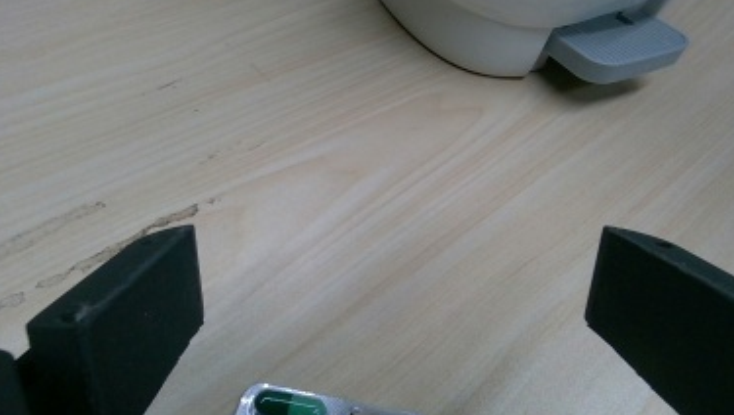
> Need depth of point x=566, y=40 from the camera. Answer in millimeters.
216 mm
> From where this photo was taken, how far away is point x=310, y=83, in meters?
0.223 m
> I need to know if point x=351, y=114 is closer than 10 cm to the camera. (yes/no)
No
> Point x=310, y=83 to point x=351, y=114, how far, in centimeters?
3.2 cm
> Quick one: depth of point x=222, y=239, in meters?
0.164 m
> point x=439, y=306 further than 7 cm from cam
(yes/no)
Yes
